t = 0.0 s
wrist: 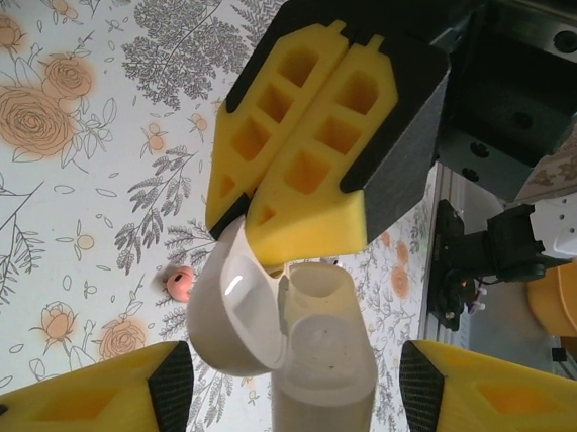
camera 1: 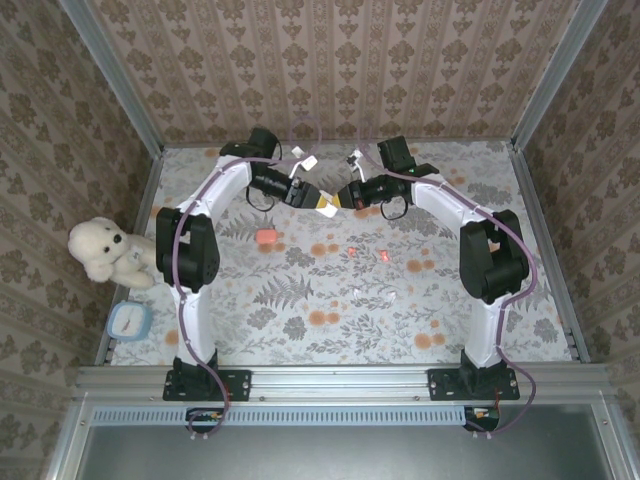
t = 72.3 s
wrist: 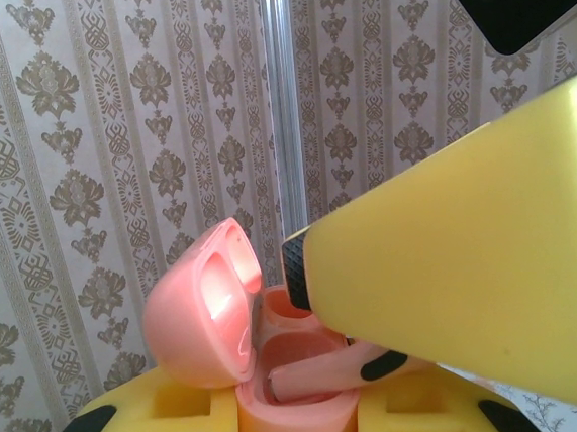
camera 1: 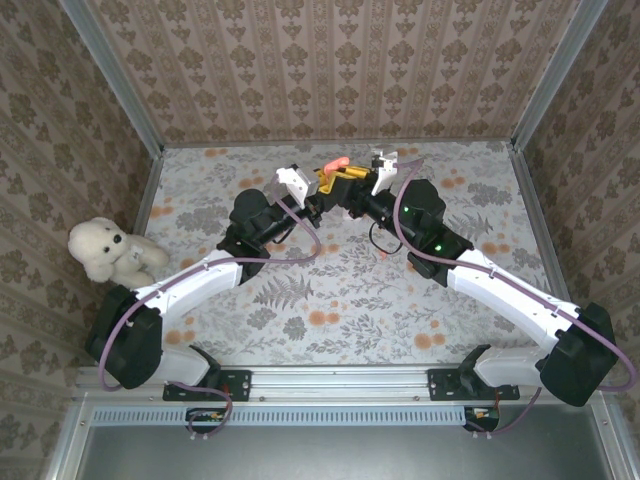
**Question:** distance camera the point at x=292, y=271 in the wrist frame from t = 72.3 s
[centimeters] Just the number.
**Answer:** 7.7

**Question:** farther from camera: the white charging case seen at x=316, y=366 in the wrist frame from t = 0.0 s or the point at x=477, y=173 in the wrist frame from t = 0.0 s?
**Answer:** point at x=477, y=173 in the wrist frame from t = 0.0 s

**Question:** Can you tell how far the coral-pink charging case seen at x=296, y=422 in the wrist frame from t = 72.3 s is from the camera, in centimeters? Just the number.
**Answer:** 5.6

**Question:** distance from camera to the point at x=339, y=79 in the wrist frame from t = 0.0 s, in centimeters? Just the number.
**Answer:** 9.9

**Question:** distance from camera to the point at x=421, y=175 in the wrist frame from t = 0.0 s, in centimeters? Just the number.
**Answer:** 11.8

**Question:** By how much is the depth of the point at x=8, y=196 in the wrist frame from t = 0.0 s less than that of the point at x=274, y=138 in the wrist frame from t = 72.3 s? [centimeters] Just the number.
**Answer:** 58.9

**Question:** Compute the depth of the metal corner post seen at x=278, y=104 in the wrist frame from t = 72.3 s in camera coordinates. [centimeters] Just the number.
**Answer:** 77.8

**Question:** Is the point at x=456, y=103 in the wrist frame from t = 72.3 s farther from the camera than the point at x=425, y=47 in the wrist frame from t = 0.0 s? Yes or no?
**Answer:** yes

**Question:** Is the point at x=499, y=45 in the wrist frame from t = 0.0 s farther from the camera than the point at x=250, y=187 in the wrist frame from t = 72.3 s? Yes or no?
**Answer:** no

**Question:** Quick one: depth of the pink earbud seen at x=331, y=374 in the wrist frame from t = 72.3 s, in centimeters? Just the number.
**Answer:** 6.3

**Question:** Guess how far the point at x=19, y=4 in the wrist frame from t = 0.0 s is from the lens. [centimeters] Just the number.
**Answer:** 24.2

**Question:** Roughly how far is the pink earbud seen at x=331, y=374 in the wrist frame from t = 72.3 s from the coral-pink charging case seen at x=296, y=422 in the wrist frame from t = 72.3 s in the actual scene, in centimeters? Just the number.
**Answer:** 1.0

